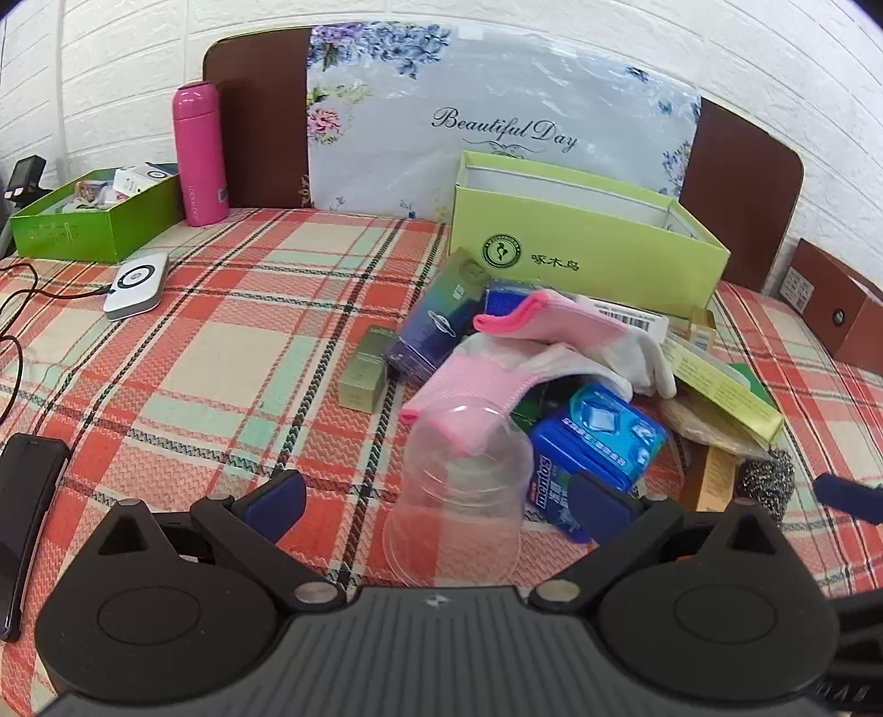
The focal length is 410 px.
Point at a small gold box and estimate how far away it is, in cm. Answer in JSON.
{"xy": [367, 370], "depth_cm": 25.1}
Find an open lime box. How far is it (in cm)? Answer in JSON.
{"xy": [585, 243], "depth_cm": 34.0}
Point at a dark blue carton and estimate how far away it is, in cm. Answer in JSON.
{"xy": [436, 326], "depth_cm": 27.3}
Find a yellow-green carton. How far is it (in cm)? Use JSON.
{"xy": [723, 386], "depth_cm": 22.1}
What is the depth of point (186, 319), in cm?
29.7
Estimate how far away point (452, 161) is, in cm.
45.6
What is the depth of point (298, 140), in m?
0.449
